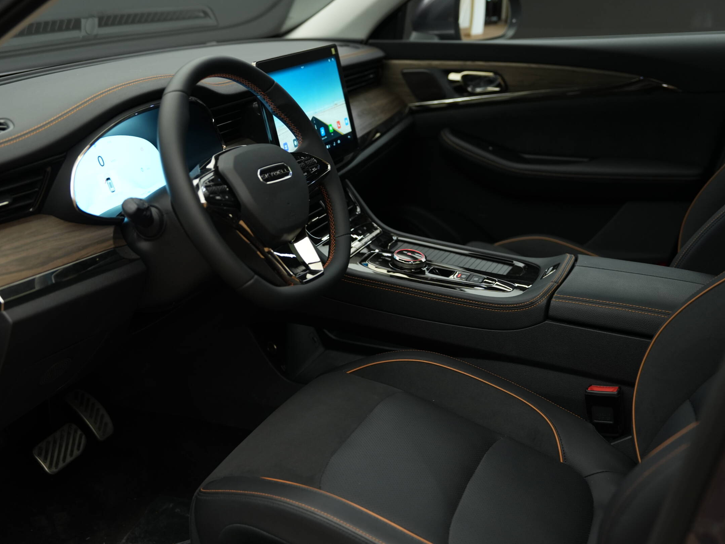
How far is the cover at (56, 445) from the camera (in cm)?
157.3
